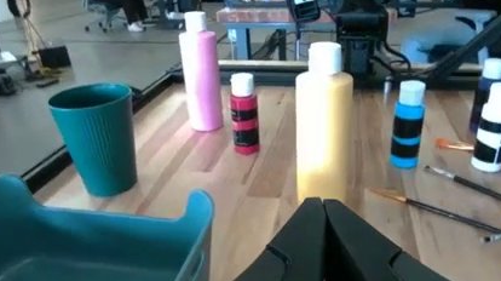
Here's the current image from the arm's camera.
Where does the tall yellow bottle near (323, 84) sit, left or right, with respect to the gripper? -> right
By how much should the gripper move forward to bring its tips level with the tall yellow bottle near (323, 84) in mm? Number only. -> 232
